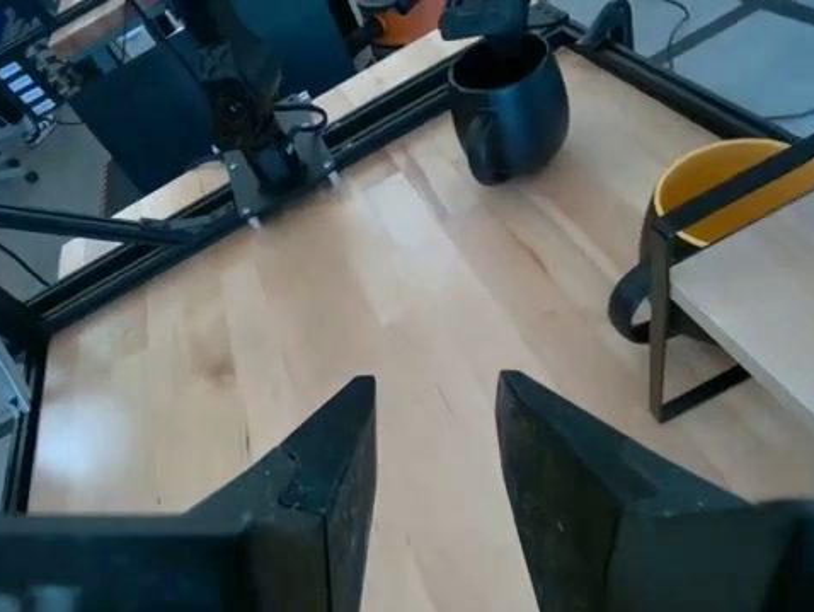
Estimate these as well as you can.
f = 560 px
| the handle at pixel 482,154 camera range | 499 millimeters |
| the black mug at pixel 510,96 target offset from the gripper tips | right 93 millimeters; up 56 millimeters; forward 401 millimeters |
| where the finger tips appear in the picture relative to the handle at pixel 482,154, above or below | below |
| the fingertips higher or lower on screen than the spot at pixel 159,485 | higher |
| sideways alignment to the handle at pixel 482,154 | right 77 millimeters |
